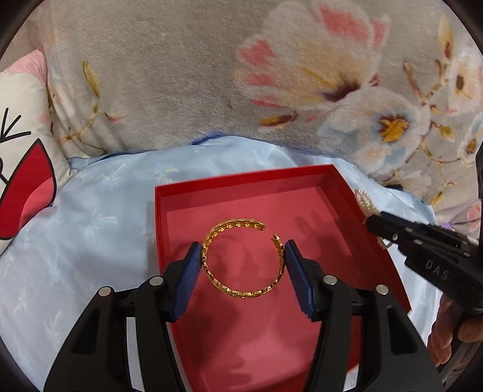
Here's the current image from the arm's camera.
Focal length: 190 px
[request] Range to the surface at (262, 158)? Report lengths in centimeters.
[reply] Looks like 27.5 centimeters.
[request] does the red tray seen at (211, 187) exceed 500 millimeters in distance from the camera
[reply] nope
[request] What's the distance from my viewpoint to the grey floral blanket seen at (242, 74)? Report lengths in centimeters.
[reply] Approximately 19.5 centimeters.
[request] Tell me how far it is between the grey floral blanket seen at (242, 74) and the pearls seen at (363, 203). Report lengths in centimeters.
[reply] It comes to 20.3 centimeters.
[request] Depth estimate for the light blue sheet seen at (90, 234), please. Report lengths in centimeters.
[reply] Estimated at 17.7 centimeters.
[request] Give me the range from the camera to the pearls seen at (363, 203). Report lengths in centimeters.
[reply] 15.9 centimeters or so.
